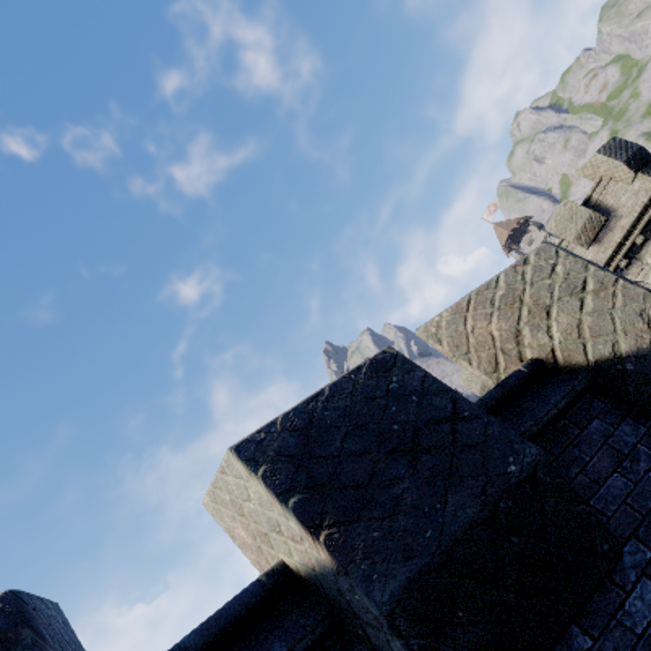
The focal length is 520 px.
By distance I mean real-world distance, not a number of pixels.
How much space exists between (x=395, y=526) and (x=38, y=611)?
1.73 meters

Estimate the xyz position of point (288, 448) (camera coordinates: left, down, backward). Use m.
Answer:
(0.21, 0.70, -2.78)

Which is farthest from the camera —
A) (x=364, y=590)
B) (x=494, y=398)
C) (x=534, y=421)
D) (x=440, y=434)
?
(x=494, y=398)

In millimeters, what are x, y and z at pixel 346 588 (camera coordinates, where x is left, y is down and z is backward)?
(-98, 1240, -2275)

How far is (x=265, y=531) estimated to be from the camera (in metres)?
2.85

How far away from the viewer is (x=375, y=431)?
2912 mm

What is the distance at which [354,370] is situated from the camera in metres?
3.28

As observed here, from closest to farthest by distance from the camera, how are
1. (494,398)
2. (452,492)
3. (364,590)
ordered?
1. (364,590)
2. (452,492)
3. (494,398)

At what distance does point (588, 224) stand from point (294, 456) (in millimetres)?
22779

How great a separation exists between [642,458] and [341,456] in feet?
7.30

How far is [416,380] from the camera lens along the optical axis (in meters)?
3.24

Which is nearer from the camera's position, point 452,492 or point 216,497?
point 452,492

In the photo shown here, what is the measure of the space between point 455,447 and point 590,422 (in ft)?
4.85

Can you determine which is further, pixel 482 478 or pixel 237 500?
pixel 237 500

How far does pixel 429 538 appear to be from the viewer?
7.91 feet

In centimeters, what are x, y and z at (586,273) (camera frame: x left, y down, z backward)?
(-208, -37, -428)

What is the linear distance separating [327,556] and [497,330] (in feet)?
9.18

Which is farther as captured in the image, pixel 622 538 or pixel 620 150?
pixel 620 150

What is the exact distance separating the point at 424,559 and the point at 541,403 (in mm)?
1915

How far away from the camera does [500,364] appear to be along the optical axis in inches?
173

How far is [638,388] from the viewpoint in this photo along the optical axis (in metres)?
3.87

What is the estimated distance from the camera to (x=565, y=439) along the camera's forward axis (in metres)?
3.60

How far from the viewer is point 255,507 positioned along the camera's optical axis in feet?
9.13
